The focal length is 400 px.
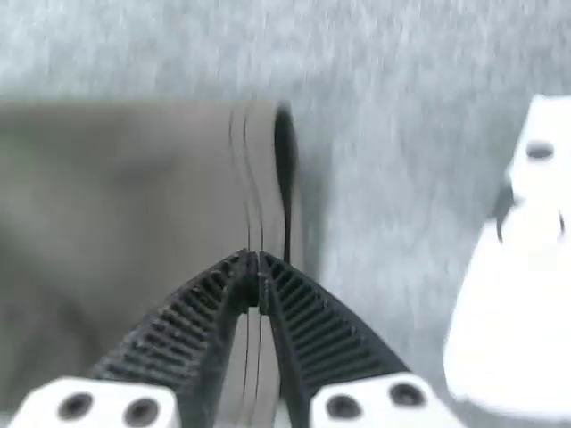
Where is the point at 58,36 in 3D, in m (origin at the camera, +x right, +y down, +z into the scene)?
(-0.113, -0.088, 0.206)

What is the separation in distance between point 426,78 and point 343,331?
0.15 m

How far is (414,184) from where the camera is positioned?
0.21 meters

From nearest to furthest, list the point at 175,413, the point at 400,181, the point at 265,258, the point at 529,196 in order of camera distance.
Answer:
the point at 175,413 → the point at 265,258 → the point at 529,196 → the point at 400,181

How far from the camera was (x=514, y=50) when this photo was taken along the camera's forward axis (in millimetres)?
193

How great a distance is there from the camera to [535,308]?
0.19 m

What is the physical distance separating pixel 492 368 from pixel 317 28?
0.606 feet

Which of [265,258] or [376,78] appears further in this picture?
[376,78]

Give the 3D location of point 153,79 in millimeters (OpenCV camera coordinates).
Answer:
(-64, -66, 206)

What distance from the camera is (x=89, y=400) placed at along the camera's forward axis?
0.243ft

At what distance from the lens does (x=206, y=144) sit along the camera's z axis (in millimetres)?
197

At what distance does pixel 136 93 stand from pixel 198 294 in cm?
13.8

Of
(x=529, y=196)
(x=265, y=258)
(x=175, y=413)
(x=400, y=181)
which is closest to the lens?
(x=175, y=413)

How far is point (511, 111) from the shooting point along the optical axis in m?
0.20

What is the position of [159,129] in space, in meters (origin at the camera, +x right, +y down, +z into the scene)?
(-0.059, -0.039, 0.196)

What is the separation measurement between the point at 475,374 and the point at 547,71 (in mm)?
150

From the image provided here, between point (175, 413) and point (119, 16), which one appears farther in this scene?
point (119, 16)

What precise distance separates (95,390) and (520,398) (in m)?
0.20

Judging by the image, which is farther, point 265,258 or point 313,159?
point 313,159

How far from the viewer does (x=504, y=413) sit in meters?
0.22

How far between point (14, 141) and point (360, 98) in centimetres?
17.3

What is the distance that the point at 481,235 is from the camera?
0.672 feet

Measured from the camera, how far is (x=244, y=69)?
20.2 cm
